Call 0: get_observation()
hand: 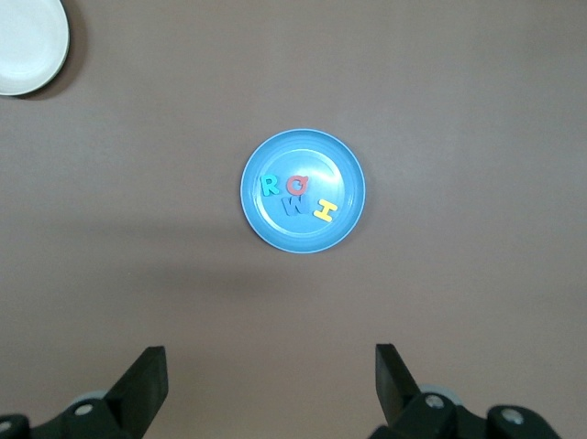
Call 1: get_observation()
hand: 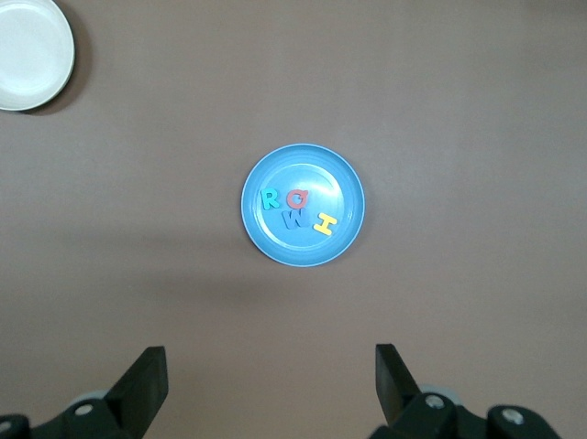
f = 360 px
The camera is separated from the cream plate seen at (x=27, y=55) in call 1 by 0.578 metres.
